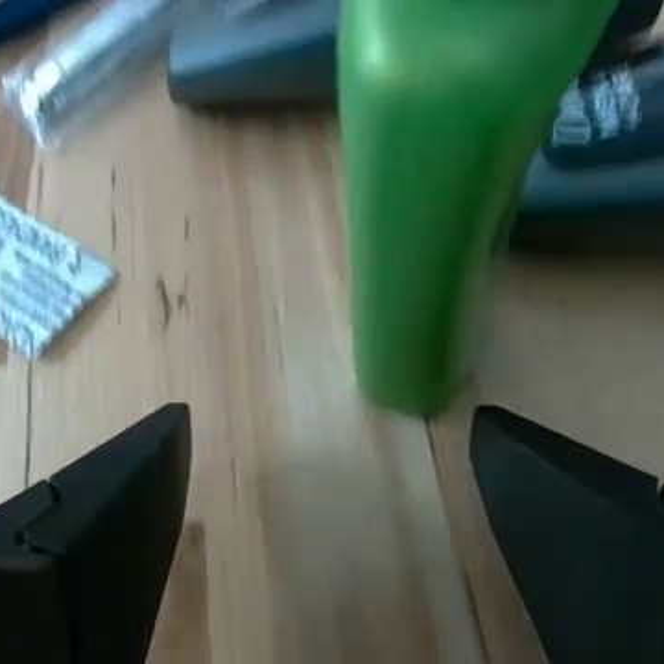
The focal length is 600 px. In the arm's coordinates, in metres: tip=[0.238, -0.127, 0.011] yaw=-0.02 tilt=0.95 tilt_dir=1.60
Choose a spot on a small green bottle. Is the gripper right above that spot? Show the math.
Small green bottle: pixel (430, 185)
Where the gripper would land: (332, 464)
Offset right in the image ≈ 0.011 m
Offset up in the image ≈ 0.005 m
Image right, in the arm's axes = (cos(yaw), sin(yaw)) = (cos(-0.02), sin(-0.02)) = (1.000, -0.020)
Image up, in the arm's axes = (-sin(yaw), cos(yaw)) = (0.020, 1.000)
Move = offset right × image right + offset up × image up = 0.011 × (1.000, -0.020) + 0.005 × (0.020, 1.000) = (0.011, 0.005) m
Target = tip + move = (0.238, -0.127) + (0.011, 0.005) = (0.249, -0.122) m
Distance to move = √(0.011² + 0.005²) = 0.012 m
Lined up (within 0.02 m)? 0.012 < 0.02, so yes
